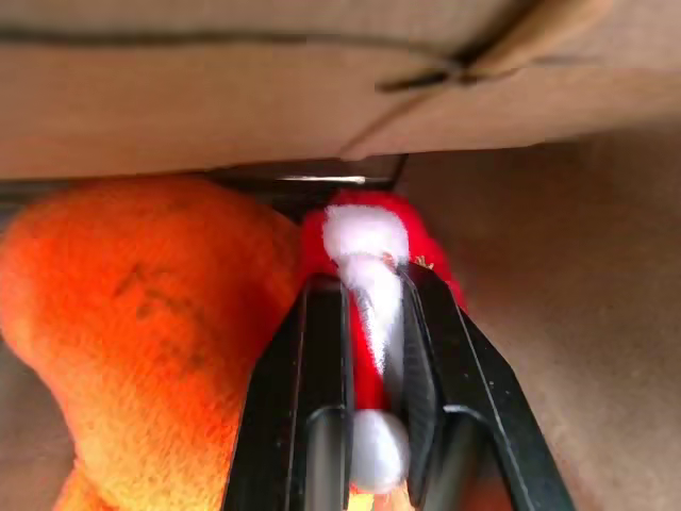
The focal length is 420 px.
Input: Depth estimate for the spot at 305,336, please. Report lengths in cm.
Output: 7.0cm
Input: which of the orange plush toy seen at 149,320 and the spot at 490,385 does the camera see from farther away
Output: the orange plush toy seen at 149,320
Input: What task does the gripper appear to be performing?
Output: Grasping a soft toy
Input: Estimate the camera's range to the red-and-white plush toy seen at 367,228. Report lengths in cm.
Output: 9.5cm
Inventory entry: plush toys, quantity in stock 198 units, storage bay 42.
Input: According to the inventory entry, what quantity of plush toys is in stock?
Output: 198 units
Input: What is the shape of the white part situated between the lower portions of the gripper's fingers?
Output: It is rounded, like a small ball.
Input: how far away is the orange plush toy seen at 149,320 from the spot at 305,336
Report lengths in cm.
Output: 4.9cm
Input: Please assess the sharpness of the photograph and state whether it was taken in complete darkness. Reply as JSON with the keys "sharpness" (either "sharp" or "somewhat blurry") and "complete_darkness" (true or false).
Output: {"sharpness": "somewhat blurry", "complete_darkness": false}
